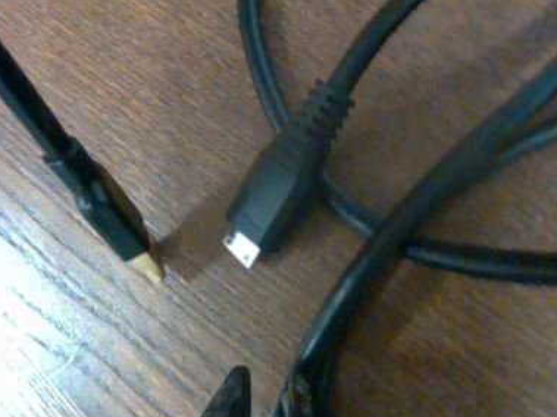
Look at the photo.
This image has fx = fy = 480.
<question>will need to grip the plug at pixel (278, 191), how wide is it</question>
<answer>1.6 centimeters</answer>
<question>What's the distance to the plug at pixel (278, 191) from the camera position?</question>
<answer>10.6 centimeters</answer>
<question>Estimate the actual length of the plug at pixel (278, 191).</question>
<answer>4.4 centimeters</answer>
